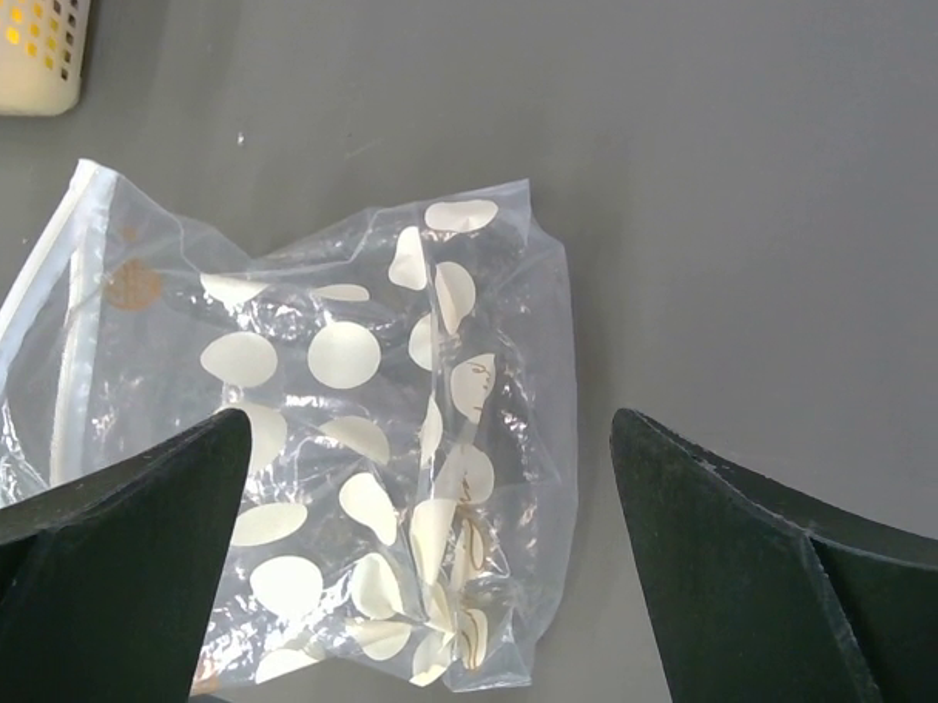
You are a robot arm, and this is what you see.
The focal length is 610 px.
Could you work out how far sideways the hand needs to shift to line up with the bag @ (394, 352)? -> 0.7 inches to the left
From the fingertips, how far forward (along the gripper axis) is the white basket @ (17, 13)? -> 9.3 inches
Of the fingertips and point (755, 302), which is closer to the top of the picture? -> Point (755, 302)
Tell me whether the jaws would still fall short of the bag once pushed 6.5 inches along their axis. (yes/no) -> No
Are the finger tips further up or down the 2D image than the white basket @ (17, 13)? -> Down
